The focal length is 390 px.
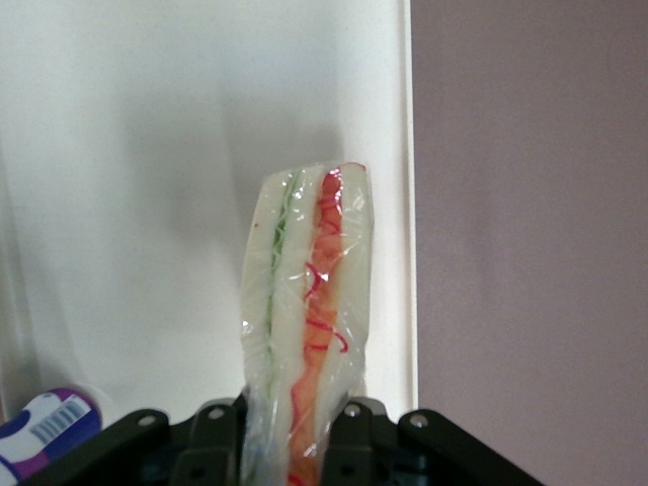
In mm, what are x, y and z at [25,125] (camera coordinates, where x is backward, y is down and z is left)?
(-235, -72, 184)

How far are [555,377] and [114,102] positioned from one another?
1.051ft

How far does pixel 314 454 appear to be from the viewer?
4.45 inches

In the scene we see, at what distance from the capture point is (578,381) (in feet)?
0.806

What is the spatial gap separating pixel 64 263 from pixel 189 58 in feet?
0.496

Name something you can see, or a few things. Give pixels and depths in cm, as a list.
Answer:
- sandwich [310, 325]: 12.7 cm
- purple-and-white cap [45, 429]: 22.3 cm

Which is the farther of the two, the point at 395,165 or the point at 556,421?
the point at 556,421

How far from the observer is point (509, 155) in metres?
0.226

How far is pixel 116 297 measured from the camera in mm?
249

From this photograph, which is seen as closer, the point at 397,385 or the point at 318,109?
the point at 318,109

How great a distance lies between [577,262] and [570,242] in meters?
0.013

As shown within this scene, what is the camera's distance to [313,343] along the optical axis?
12.6 cm

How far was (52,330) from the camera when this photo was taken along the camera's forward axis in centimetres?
25.4

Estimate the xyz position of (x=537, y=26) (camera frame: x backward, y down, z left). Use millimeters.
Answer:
(-215, -121, -116)

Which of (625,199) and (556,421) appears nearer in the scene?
(625,199)

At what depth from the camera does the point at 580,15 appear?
0.700 feet

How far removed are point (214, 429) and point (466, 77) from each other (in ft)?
0.708

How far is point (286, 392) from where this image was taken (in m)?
0.121
